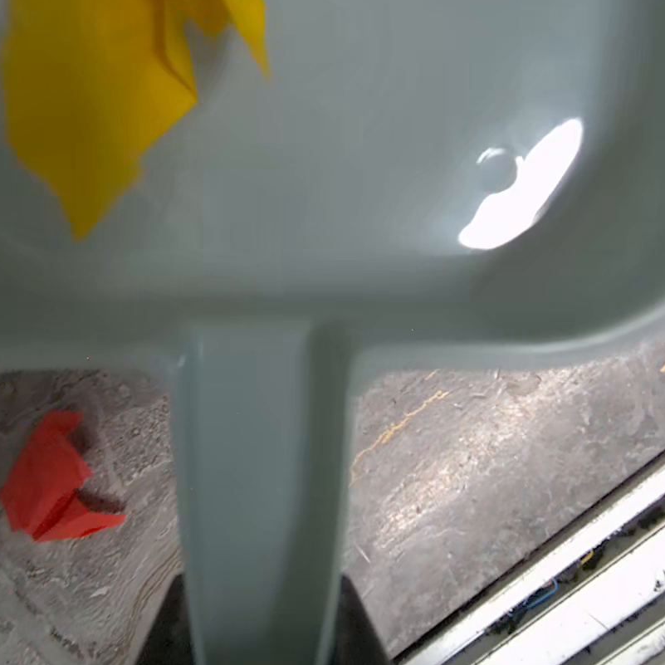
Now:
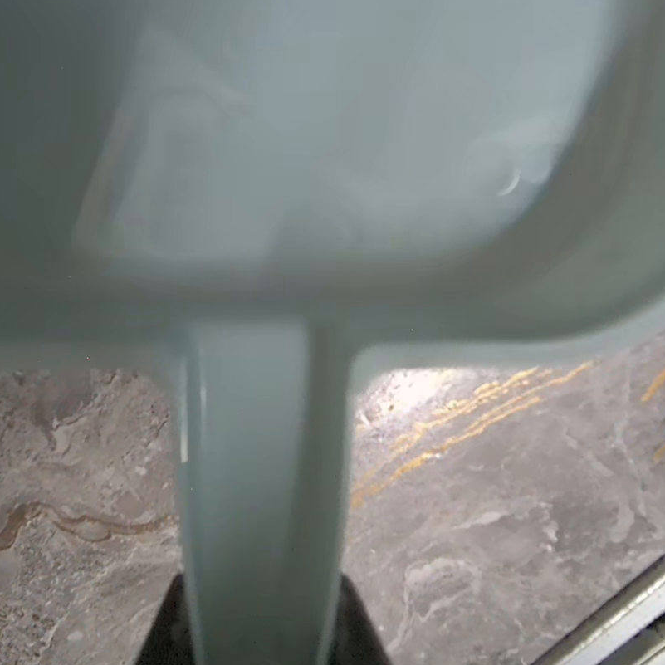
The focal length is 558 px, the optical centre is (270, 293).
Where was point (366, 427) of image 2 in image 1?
hidden
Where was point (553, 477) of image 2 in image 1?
[594, 372]
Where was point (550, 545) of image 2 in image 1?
[584, 427]
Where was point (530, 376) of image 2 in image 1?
hidden
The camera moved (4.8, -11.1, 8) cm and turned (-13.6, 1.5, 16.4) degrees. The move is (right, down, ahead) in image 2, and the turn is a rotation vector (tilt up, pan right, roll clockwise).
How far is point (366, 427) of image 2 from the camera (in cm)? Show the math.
Same point in image 1: hidden, so can't triangulate
Estimated depth ~ 15.6 cm
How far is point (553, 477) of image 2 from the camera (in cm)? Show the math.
Same point in image 1: (594, 372)
Lens distortion: small, but non-square pixels can throw off triangulation
Estimated depth ~ 15.4 cm
